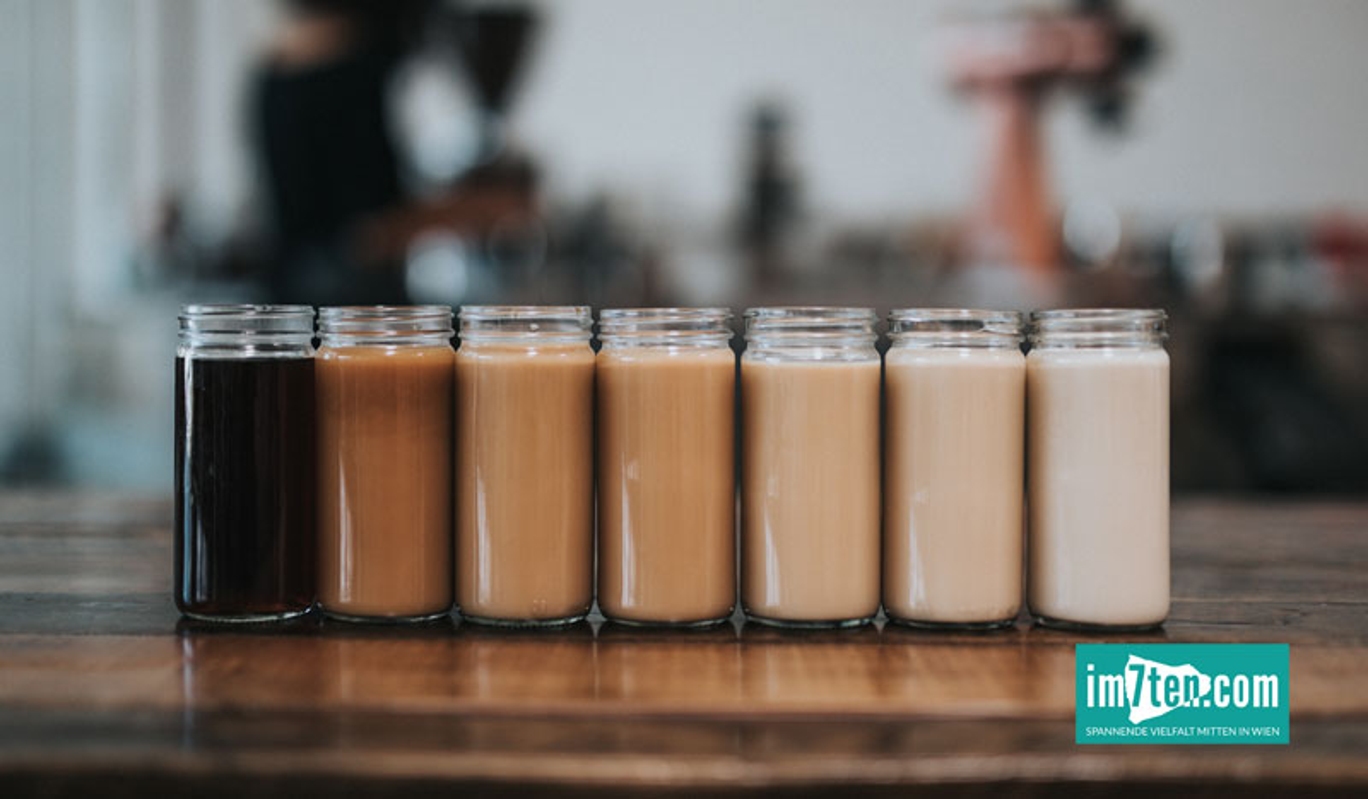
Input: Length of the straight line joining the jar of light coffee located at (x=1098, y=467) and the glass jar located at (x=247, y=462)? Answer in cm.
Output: 37.9
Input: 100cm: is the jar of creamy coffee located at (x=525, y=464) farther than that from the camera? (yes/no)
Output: No
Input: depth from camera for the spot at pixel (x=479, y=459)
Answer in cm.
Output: 81.7
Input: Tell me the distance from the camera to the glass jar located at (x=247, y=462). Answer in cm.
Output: 82.2
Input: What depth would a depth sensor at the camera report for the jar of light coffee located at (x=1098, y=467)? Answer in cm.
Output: 81.1
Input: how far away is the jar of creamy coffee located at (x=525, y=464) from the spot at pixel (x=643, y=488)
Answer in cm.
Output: 5.3
